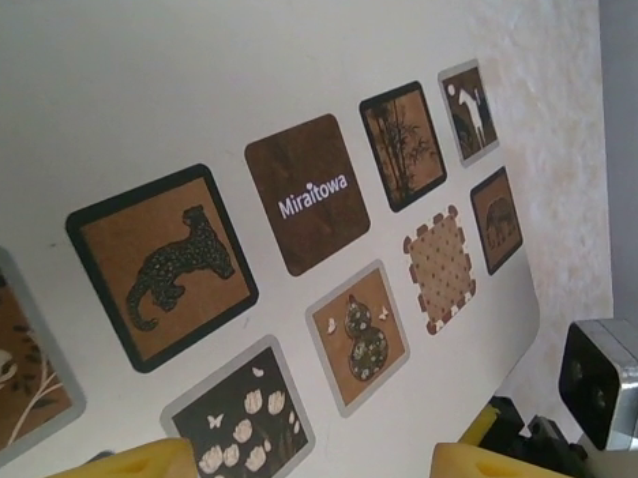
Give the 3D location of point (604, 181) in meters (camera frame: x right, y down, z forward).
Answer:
(0.310, -0.062, 0.590)

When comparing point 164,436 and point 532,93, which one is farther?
point 532,93

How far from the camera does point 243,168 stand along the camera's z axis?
14.2 cm

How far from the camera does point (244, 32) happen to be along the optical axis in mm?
146

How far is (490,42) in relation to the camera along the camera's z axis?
425mm

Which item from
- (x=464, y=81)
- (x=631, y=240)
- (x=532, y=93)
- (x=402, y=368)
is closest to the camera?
(x=402, y=368)

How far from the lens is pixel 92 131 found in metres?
0.115

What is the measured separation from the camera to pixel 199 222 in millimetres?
132

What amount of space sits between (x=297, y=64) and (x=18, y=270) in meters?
0.095

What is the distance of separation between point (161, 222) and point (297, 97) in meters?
0.058

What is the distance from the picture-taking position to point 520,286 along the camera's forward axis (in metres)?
0.251

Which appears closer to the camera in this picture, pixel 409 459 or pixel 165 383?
pixel 165 383

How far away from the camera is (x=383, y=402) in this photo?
17.5cm

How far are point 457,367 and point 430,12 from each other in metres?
0.137

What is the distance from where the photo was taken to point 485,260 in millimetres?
228

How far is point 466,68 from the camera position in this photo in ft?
0.747

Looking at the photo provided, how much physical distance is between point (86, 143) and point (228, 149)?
3.6cm

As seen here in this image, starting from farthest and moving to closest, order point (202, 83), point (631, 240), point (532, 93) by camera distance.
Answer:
point (631, 240) → point (532, 93) → point (202, 83)

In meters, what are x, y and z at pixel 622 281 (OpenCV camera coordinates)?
(0.362, 0.051, 0.640)

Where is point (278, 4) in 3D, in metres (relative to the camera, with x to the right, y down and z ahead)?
(-0.011, -0.066, 0.155)

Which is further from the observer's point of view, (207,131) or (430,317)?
(430,317)

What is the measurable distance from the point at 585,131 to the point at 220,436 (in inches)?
21.44

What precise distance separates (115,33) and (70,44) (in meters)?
0.011
